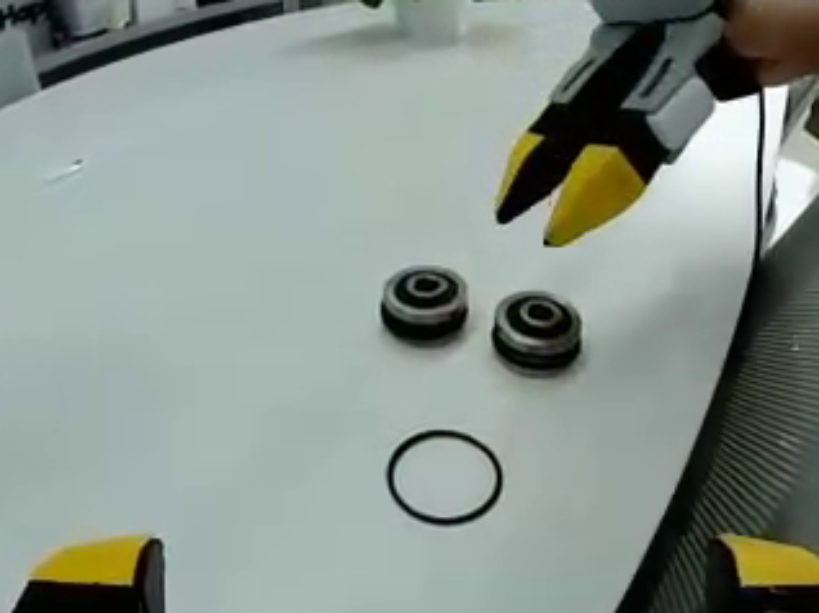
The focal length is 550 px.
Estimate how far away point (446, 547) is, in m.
0.180
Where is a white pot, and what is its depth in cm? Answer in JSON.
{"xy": [431, 19], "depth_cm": 84.5}
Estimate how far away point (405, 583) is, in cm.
16.8
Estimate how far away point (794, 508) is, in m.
0.172
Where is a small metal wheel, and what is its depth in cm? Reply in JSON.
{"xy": [426, 300], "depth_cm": 26.1}
